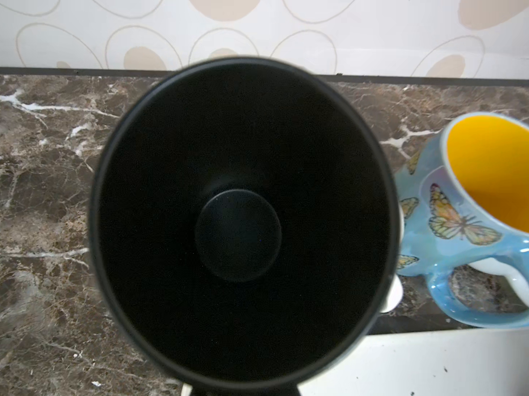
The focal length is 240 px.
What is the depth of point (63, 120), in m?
0.284
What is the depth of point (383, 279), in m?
0.067
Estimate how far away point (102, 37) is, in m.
0.310
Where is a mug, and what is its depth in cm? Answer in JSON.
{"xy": [490, 196], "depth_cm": 18.5}
